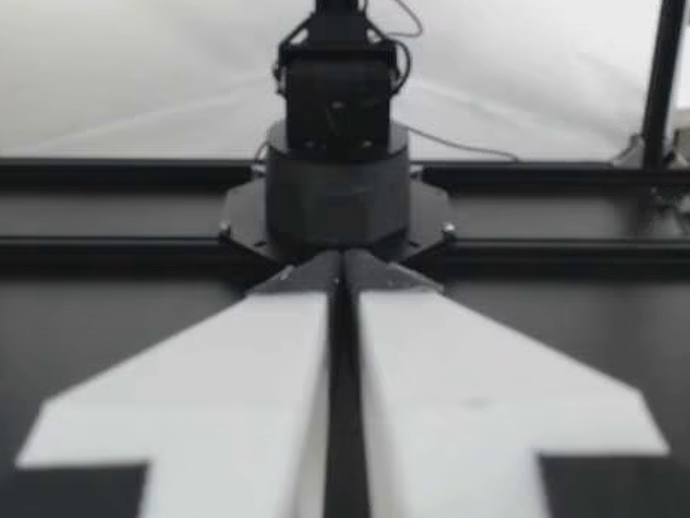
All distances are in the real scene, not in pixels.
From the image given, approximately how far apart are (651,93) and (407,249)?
0.327 meters

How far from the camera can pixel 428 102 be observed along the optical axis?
40.86 inches

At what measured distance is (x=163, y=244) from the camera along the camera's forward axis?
2.616 feet

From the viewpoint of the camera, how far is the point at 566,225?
85.7cm

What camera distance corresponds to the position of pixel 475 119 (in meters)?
1.031

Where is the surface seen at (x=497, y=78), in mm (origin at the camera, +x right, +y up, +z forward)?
(162, 192, 1009)

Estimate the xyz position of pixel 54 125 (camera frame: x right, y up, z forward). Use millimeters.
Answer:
(-307, 142, 1009)

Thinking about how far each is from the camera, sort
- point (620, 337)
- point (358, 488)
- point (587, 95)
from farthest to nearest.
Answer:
point (587, 95)
point (620, 337)
point (358, 488)

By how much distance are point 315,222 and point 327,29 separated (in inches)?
6.00

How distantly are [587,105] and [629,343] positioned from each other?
371mm

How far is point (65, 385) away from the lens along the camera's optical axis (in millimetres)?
655

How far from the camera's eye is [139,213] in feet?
2.893

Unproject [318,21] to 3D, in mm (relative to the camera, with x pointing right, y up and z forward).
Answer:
(-20, 178, 709)

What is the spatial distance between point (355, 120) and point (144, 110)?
35.5 cm

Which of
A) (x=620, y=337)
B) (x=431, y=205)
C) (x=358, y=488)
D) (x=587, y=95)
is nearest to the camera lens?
(x=358, y=488)

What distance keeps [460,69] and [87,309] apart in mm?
488

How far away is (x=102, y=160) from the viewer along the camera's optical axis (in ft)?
3.110

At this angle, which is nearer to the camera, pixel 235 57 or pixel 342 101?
pixel 342 101

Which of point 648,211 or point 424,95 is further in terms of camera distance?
point 424,95

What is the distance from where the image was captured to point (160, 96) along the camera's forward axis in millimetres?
1022

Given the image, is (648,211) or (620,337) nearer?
(620,337)

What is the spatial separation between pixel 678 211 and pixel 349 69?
361 mm

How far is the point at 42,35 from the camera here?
3.165ft
